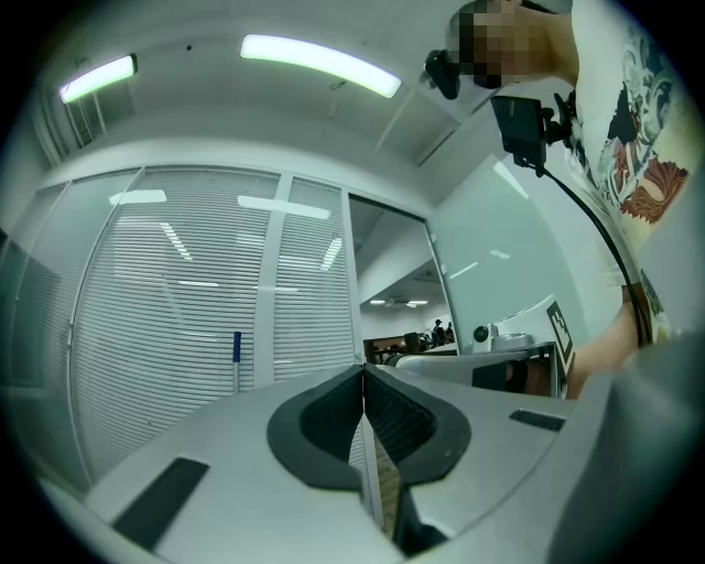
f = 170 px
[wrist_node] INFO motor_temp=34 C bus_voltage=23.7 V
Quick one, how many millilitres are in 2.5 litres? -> There are 2500 millilitres in 2.5 litres.
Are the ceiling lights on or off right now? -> They're on
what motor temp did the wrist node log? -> The wrist node logged a motor temperature of 34 C.
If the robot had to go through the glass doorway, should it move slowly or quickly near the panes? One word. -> Slowly
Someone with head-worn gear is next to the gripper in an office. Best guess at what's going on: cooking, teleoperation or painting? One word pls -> Teleoperation
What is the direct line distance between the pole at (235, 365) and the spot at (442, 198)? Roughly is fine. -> approximately 2770 mm
